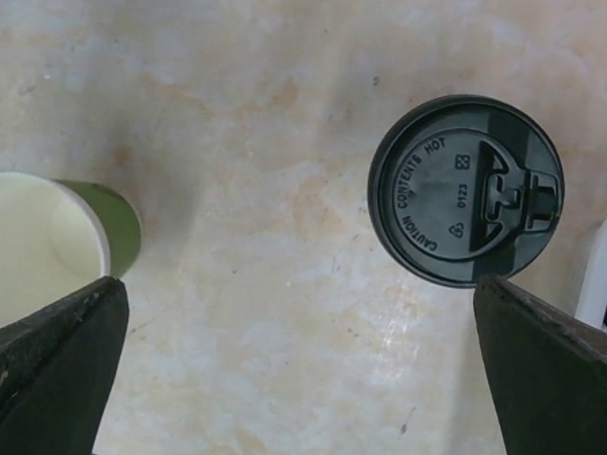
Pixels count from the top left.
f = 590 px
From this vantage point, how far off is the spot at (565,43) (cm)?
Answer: 36.1 cm
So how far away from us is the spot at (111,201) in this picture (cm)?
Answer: 34.1 cm
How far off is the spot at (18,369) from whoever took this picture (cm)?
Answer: 9.4 cm
